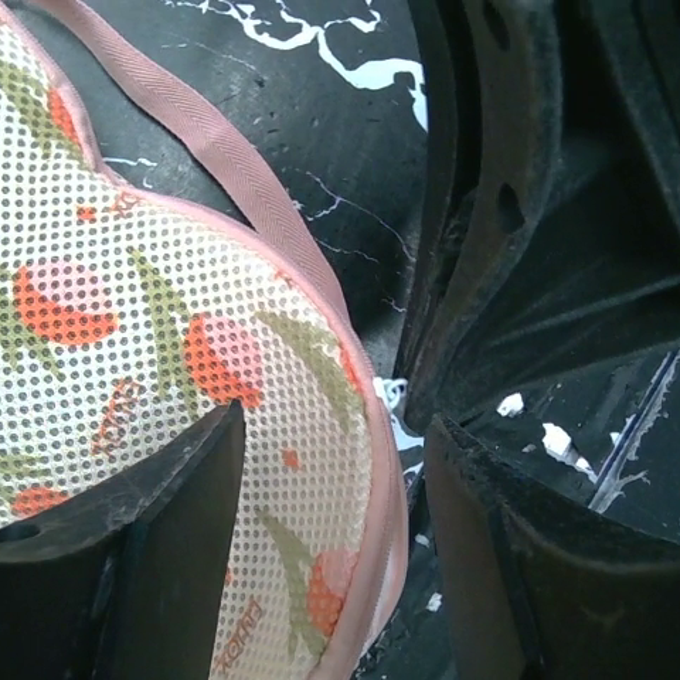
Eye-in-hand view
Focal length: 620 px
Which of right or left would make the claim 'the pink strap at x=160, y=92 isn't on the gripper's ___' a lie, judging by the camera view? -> left
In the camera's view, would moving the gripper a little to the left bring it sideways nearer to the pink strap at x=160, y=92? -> yes
